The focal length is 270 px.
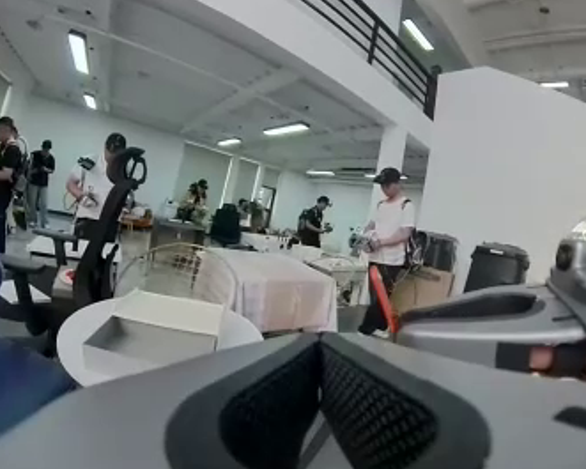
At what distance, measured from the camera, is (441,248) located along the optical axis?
2.737 meters

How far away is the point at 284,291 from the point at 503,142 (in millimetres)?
3513

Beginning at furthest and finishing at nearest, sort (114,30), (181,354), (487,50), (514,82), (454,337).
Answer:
(487,50)
(514,82)
(114,30)
(181,354)
(454,337)

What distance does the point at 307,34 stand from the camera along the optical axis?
1982 millimetres

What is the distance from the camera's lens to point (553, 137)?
2364 mm

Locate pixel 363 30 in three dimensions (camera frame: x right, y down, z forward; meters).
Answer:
(0.807, -2.403, 2.552)

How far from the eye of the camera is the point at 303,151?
550.6 centimetres

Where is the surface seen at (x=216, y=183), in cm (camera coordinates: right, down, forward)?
(-178.0, -117.1, 605.0)

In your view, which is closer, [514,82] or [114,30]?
[114,30]

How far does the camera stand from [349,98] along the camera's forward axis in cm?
259.8

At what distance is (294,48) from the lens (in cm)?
195.6

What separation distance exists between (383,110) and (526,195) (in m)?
2.121

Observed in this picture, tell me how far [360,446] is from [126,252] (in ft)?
16.317

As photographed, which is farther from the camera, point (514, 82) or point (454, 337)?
point (514, 82)

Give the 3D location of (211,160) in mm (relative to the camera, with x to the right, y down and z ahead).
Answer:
(-1883, -1673, 5868)

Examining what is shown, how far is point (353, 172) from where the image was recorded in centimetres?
545.5

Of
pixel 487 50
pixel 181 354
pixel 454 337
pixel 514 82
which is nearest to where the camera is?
pixel 454 337

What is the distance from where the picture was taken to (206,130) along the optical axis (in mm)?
5511

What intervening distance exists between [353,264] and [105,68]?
173.29 inches

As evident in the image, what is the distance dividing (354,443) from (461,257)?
11.994 feet

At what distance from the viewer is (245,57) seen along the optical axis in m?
2.593

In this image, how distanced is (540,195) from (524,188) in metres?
0.220

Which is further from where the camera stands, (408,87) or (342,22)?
(408,87)
